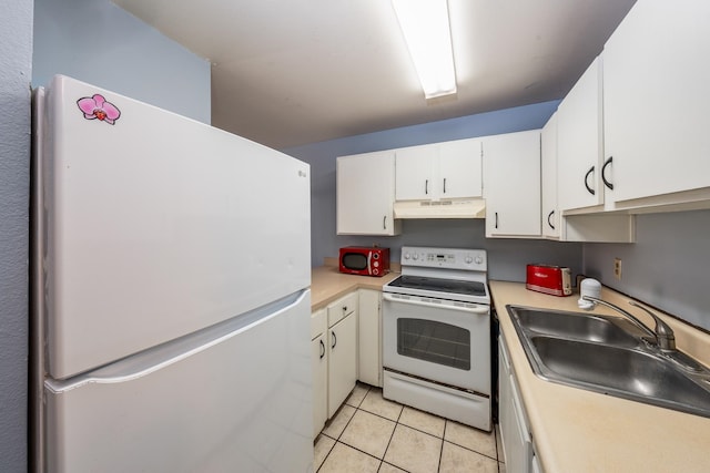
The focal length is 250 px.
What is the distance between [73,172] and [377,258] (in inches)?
76.9

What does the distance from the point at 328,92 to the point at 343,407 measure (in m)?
2.32

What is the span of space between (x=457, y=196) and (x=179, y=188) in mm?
1840

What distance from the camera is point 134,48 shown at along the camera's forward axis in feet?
3.76

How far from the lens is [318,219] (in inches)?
114

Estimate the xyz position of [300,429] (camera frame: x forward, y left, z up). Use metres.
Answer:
(1.10, 0.24, -0.83)

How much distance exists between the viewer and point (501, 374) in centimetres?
138

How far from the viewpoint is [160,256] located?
0.62 metres

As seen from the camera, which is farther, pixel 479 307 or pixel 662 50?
pixel 479 307

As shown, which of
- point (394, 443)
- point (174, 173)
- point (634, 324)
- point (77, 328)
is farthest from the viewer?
point (394, 443)

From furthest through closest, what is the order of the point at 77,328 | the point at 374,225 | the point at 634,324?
the point at 374,225, the point at 634,324, the point at 77,328

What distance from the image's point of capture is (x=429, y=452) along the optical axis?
1520 mm

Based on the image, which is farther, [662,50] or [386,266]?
[386,266]

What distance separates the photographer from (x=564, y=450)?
22.9 inches

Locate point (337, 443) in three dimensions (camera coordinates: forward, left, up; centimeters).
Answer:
(159, 11, -130)

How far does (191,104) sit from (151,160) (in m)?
1.02

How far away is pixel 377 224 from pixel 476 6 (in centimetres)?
149

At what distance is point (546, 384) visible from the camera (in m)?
0.81

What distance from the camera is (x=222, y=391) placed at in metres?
0.76

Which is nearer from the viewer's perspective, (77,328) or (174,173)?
(77,328)

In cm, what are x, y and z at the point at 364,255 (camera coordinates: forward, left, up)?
(229, -8, -17)

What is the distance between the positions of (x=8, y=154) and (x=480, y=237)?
2.44 meters

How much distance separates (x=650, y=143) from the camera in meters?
0.71
